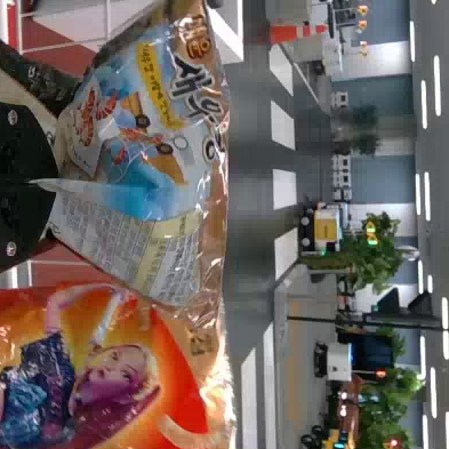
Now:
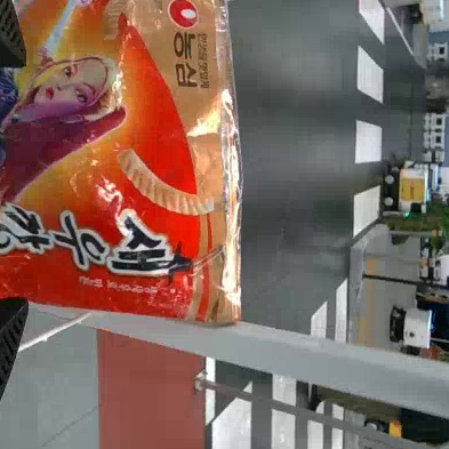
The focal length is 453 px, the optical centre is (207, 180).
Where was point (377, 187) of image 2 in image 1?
[294, 230]
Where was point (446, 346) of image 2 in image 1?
[365, 376]
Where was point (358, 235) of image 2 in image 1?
[280, 278]
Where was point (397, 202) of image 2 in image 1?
[313, 243]
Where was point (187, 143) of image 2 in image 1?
[201, 398]
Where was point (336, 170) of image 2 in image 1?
[257, 217]
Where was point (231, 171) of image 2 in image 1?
[229, 406]
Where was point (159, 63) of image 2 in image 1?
[179, 343]
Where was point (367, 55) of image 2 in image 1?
[279, 107]
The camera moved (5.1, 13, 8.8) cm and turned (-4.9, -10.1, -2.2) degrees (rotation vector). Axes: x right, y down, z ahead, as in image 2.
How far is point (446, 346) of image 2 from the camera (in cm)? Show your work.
Same point in image 1: (365, 376)
Lens distortion: small
Without the rotation = (365, 376) rotated by (4.9, 10.1, 2.2) degrees = (446, 353)
Disparity in y = 353 - 346 = 7 px, too small to triangulate
Depth by eye ≈ 685.3 cm
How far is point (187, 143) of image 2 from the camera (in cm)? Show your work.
Same point in image 1: (201, 398)
Lens distortion: small
Without the rotation = (201, 398) rotated by (4.9, 10.1, 2.2) degrees = (273, 355)
Disparity in y = 355 - 143 = 212 px
Pixels from centre = 355 - 180 = 175 px
Depth = (focal length * move down - pixels from centre * move ahead) / disparity = (453 * 13 - 175 * 8.8) / 212 = (5889 - 1540) / 212 = 4349 / 212 = 20.5 cm
